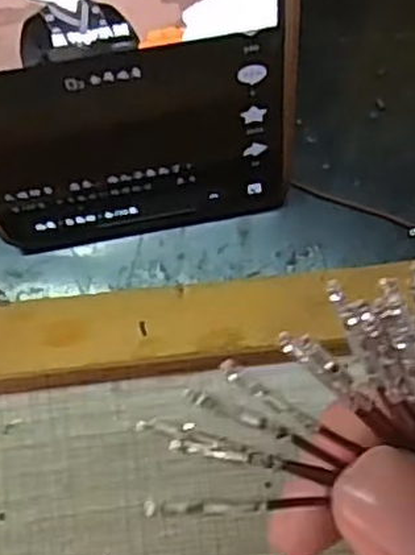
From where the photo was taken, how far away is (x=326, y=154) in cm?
22.1

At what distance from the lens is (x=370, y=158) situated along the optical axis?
221 mm

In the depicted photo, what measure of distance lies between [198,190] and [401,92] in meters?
0.068

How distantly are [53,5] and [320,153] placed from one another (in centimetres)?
10.2

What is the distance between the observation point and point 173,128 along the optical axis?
0.215 metres

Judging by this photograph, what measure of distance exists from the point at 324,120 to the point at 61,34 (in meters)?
0.098

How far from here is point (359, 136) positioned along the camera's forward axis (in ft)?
0.727

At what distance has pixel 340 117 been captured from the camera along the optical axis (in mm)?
223

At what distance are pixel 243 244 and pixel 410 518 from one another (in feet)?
0.404

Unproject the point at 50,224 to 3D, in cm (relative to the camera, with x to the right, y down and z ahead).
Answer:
(-4.1, -1.4, 20.7)

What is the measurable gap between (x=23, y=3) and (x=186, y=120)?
80mm

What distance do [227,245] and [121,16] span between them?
8.5 cm

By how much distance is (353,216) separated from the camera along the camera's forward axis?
21.7 cm

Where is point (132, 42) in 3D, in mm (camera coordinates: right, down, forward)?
(-14, -44, 151)

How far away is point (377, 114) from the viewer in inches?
8.74

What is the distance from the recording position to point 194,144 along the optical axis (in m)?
0.212

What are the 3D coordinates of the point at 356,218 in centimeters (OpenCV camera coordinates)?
(4.3, -1.7, 21.7)

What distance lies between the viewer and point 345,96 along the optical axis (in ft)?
0.737
